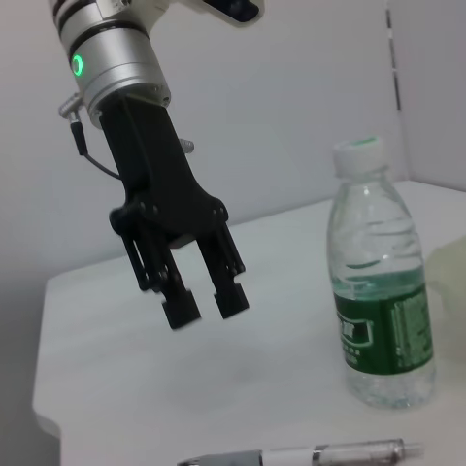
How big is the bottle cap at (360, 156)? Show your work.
Actual size ≈ 3.0 cm
Endpoints: (334, 163), (384, 150)
Apparent size = √((384 - 334)² + (163 - 150)²) = 52 px
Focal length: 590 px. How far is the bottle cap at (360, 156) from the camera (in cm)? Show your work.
Depth = focal length · actual size / apparent size = 590 · 3.0 / 52 = 34.0 cm
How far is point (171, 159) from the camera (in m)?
0.378
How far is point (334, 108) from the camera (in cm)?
94.7
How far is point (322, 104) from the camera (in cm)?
94.0
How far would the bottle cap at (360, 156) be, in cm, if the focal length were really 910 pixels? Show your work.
Depth = focal length · actual size / apparent size = 910 · 3.0 / 52 = 52.5 cm
